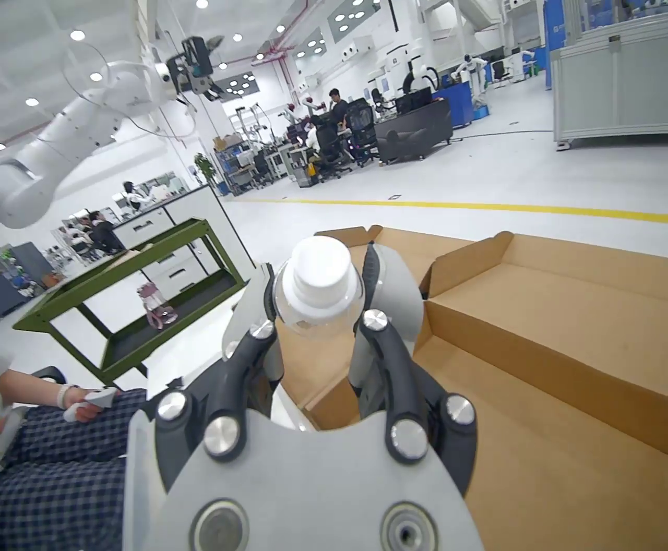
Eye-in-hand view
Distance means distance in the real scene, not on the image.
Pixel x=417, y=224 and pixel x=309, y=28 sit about six hundred fifty-six centimetres from each other.
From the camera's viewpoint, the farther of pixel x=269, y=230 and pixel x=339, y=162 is pixel x=339, y=162.
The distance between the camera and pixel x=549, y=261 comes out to thirty-eight centimetres.
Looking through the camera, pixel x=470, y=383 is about twenty-nine centimetres away.
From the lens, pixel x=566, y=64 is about one hundred eighty centimetres away.
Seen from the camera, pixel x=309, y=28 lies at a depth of five hundred sixty-five centimetres.
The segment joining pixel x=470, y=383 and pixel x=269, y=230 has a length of three hundred twenty centimetres.
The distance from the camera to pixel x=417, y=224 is one hundred ninety-four centimetres.
